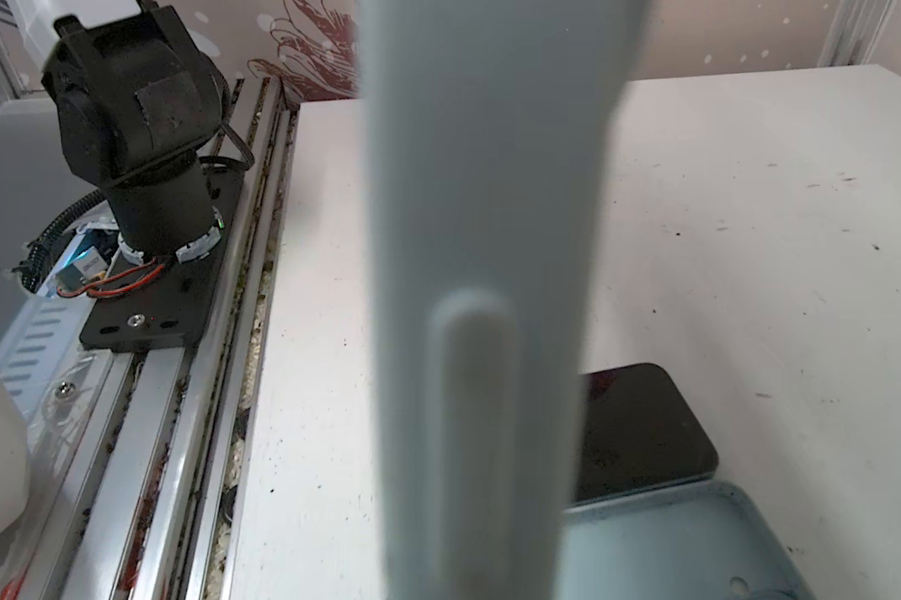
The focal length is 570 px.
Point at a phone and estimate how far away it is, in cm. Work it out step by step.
Location: (643, 447)
Edge pixels: (623, 366), (648, 489)
Size in pixels = √((648 - 623)² + (489 - 366)²) = 126 px
Real size ≈ 6.8 cm
Depth = focal length × real size / size in pixels = 570 × 6.8 / 126 = 30.8 cm
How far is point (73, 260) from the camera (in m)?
0.41
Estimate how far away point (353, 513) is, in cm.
27.4
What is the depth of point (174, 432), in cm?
31.1
